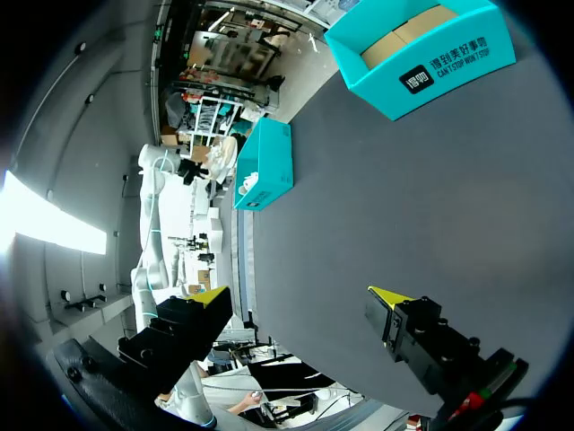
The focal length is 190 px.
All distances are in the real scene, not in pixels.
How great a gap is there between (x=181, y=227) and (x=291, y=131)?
4.544 meters

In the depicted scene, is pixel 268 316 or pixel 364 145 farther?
pixel 268 316

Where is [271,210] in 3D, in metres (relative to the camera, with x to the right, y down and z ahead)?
(-0.129, -0.048, 0.850)

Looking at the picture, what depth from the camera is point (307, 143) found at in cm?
62.4

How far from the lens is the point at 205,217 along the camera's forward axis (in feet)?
12.645

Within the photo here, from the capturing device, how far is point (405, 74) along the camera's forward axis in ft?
0.666

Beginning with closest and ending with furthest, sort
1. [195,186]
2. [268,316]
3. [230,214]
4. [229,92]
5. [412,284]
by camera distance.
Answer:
[412,284], [268,316], [230,214], [229,92], [195,186]

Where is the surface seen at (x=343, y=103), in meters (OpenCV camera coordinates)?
(0.129, -0.347, 0.470)

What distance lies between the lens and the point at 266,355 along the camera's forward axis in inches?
76.66

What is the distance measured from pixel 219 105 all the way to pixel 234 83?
1.675 ft

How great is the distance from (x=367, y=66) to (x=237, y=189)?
814mm

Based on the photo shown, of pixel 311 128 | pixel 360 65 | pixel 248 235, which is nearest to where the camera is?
pixel 360 65

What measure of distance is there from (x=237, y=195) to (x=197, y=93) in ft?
9.463

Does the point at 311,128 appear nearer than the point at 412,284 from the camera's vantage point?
No

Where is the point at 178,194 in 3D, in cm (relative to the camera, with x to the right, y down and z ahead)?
(-321.7, -70.4, 421.1)

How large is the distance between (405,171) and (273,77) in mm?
3880

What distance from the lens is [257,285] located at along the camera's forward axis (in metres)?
0.972

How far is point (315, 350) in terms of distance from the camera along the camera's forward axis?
1.678 ft

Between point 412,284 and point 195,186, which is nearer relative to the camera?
point 412,284

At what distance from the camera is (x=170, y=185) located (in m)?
4.154

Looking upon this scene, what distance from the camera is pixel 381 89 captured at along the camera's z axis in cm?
24.8

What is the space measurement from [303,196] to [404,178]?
35.8cm

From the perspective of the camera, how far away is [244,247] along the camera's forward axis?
1.425m
